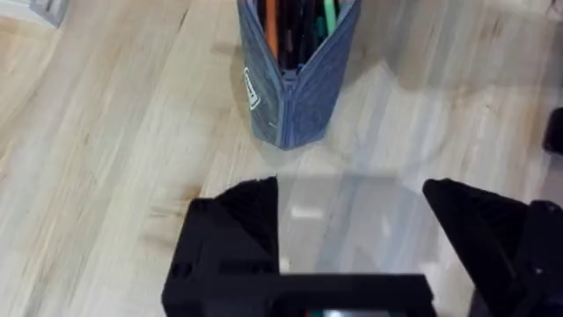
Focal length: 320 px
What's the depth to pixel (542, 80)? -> About 330mm
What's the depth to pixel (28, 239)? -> About 349mm
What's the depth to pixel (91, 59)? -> About 374mm
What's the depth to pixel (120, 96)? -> About 365mm
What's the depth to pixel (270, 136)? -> About 305mm
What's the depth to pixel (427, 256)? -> About 313mm
